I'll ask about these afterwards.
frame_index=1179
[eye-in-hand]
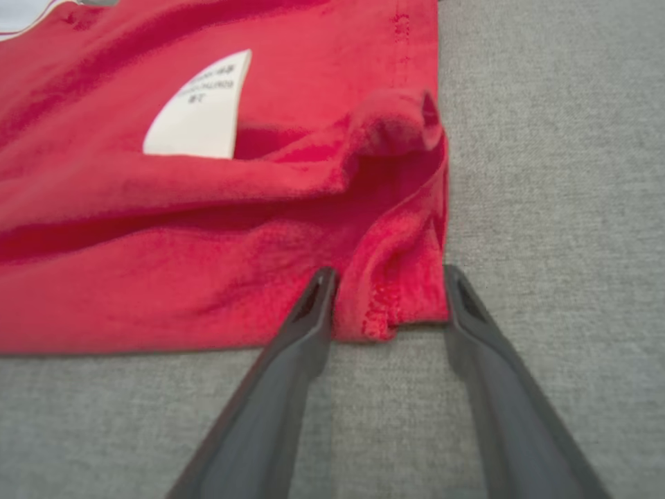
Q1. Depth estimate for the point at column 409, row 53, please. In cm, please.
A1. 13.4 centimeters.

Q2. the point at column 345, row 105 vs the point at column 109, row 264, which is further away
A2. The point at column 345, row 105.

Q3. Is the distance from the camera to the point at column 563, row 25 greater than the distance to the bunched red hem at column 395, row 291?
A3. Yes.

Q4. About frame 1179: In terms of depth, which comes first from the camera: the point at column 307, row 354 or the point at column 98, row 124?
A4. The point at column 307, row 354.

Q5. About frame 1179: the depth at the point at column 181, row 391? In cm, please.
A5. 9.8 centimeters.

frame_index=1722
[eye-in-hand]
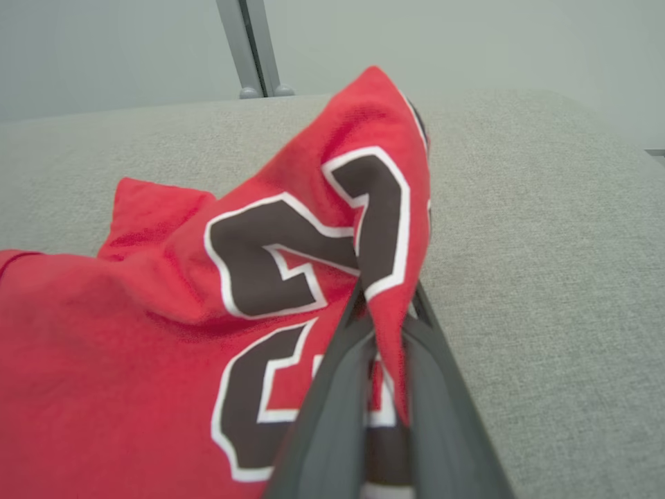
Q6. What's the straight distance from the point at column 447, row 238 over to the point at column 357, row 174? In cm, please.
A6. 12.9 centimeters.

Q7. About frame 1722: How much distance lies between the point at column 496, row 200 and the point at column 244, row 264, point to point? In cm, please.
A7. 17.8 centimeters.

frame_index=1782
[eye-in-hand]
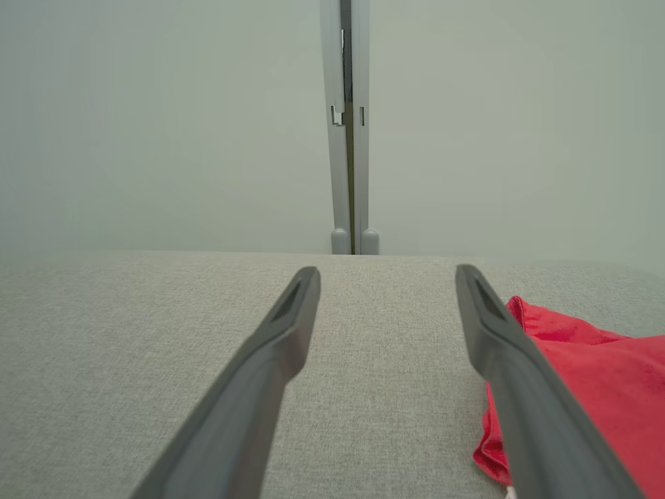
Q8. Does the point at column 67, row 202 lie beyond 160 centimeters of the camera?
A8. No.

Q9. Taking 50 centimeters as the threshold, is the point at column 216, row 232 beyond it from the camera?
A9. Yes.

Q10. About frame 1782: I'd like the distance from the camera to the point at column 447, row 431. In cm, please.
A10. 20.3 centimeters.

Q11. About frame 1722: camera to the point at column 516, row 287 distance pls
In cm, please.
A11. 17.4 centimeters.

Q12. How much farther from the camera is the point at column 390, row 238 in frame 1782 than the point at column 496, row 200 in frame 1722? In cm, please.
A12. 56.3 centimeters.

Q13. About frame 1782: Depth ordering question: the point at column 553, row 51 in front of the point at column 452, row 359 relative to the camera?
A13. No.

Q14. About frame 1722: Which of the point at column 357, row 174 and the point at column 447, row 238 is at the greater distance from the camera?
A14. The point at column 447, row 238.

